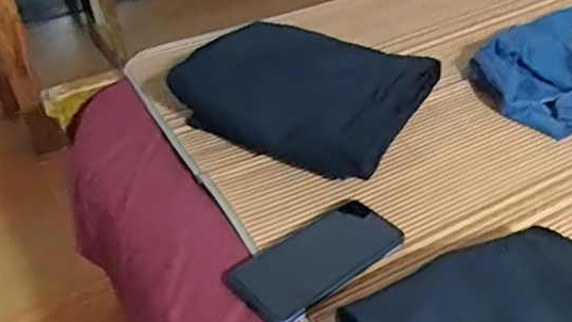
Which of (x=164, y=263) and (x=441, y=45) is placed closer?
(x=164, y=263)

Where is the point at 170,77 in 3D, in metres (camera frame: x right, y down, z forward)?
(-0.137, -0.101, 0.797)

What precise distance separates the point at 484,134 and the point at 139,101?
16.75 inches

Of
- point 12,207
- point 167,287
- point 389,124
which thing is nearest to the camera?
point 167,287

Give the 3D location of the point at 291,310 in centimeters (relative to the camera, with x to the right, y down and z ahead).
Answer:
(0.5, 12.8, 55.8)

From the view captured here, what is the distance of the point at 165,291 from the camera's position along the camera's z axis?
0.617 meters

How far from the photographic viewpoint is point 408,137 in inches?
29.25

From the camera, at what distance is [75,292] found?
3.972 feet

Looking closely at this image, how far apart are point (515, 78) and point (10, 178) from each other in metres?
1.116

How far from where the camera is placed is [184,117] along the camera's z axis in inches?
31.03

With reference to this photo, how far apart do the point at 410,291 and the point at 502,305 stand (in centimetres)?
7.6

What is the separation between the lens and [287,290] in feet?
1.872

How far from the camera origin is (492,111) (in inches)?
30.40

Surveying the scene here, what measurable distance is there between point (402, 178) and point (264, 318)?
22.3cm

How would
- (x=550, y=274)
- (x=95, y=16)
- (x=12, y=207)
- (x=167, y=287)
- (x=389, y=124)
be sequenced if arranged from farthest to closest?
(x=95, y=16) → (x=12, y=207) → (x=389, y=124) → (x=167, y=287) → (x=550, y=274)

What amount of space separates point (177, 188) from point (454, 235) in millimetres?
297

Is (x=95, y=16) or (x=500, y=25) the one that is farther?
(x=95, y=16)

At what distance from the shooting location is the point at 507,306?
1.700 feet

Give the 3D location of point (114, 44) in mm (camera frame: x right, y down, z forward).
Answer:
(-501, -344, 1971)

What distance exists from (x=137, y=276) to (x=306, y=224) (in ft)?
0.558

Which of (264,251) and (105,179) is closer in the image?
(264,251)

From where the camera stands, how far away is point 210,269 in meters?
0.615

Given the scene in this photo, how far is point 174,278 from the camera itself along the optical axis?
621mm
